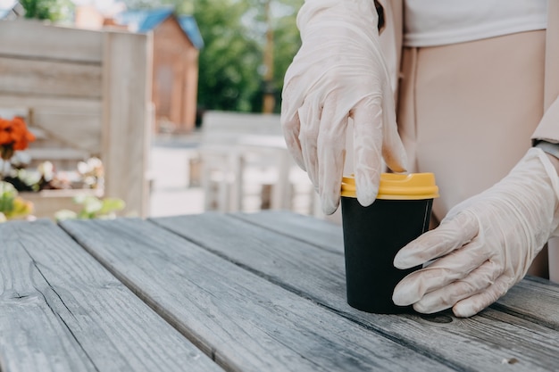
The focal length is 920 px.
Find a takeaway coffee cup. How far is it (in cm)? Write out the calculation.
Pixel: (382, 235)
Edge pixels: (359, 309), (404, 175)
Size in pixels = √((404 - 359)² + (309 - 175)²) = 141 px
True size ≈ 11.8 cm
Distance = focal length × true size / size in pixels = 920 × 11.8 / 141 = 77.0 cm
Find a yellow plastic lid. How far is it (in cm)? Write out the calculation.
Pixel: (398, 186)
Edge pixels: (342, 186), (438, 186)
Size in pixels = 438 - 342 = 96 px
True size ≈ 7.9 cm
Distance = focal length × true size / size in pixels = 920 × 7.9 / 96 = 75.7 cm
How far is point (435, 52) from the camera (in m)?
0.99
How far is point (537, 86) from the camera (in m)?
0.93
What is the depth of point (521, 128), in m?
0.94
